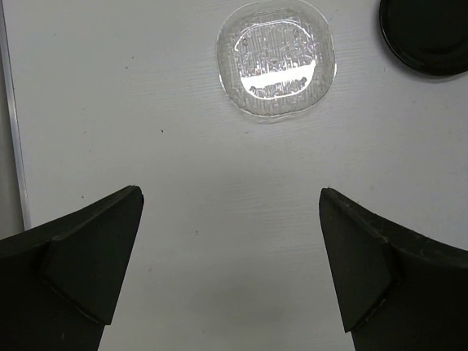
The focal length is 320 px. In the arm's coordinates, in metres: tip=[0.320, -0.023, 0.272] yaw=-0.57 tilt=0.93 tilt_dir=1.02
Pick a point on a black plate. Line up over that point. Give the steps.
Black plate: pixel (444, 6)
Spot straight below the gripper: (242, 181)
Gap right in the picture ≈ 0.249 m
Gap up in the picture ≈ 0.216 m
Picture right, in the arm's axes = (cos(yaw), sin(yaw)) = (cos(-0.57), sin(-0.57)) = (0.842, -0.540)
Picture up, in the arm's axes = (-sin(yaw), cos(yaw)) = (0.540, 0.842)
Move = gap right × picture right + gap up × picture up = 0.249 × (0.842, -0.540) + 0.216 × (0.540, 0.842) = (0.326, 0.047) m
Goal = tip + move = (0.320, -0.023) + (0.326, 0.047) = (0.646, 0.024) m
Distance to move = √(0.326² + 0.047²) = 0.329 m
Already lined up (within 0.02 m)? 0.329 ≥ 0.02, so no
